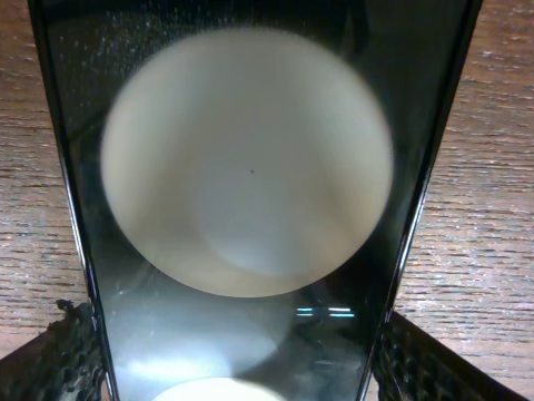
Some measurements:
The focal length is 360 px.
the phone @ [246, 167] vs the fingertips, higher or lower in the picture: higher
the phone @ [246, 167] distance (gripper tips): 1.9 inches
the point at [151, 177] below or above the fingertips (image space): above
